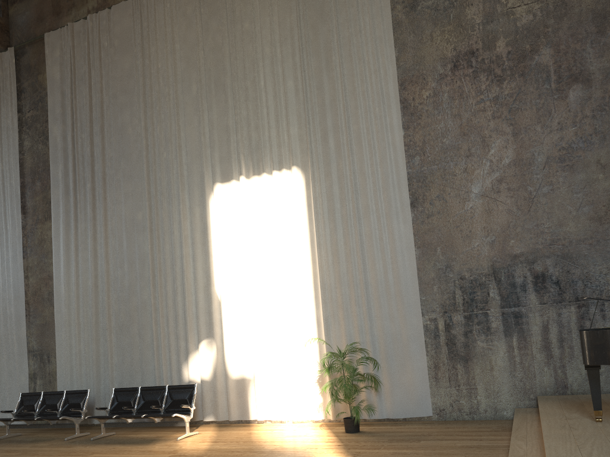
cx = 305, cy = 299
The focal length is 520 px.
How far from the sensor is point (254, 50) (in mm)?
9499

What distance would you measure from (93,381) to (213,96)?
6111 mm

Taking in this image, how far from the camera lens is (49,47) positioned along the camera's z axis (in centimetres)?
1159

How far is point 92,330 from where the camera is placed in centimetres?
1067

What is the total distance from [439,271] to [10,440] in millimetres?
8388

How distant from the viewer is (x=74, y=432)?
33.3ft

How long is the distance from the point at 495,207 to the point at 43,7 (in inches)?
436

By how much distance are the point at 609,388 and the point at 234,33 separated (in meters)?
8.62

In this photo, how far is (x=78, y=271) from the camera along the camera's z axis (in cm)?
1099

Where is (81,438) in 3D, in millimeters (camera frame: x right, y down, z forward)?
(-3938, 2468, 9241)

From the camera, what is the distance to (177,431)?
9.25 metres

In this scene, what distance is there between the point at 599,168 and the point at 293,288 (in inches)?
195

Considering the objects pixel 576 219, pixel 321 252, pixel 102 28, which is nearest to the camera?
pixel 576 219

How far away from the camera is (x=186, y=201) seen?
10046 millimetres

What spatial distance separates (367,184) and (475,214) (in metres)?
1.77

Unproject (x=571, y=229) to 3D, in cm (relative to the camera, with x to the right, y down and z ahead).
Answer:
(384, -101, 754)

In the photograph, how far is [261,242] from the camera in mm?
9319

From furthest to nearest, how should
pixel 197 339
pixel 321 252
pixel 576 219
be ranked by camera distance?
pixel 197 339
pixel 321 252
pixel 576 219

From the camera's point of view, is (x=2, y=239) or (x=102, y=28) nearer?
(x=102, y=28)

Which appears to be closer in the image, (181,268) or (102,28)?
(181,268)

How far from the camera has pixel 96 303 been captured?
10743 mm

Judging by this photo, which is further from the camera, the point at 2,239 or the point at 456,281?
the point at 2,239

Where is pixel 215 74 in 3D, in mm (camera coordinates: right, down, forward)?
(-1678, -4246, 9862)
